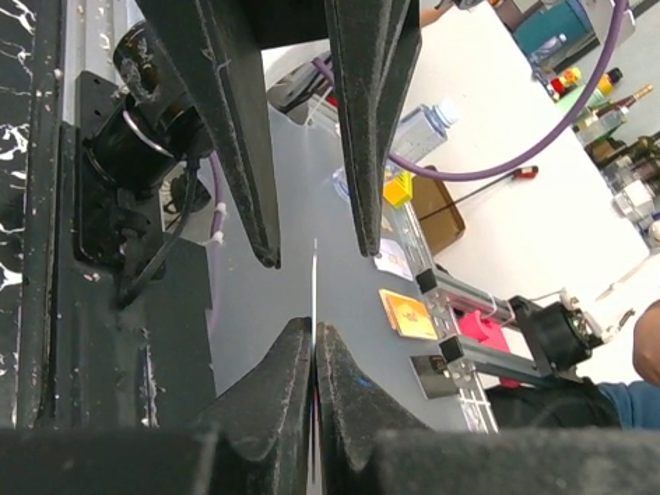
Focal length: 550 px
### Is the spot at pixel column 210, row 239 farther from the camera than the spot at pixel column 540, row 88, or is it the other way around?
the spot at pixel column 540, row 88

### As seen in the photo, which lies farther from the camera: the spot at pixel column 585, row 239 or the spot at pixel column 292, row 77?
the spot at pixel column 585, row 239

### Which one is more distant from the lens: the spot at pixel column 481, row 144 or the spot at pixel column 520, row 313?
the spot at pixel column 481, row 144

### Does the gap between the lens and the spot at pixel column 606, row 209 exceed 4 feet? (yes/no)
yes

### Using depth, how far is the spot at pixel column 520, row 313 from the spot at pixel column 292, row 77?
1.8 feet

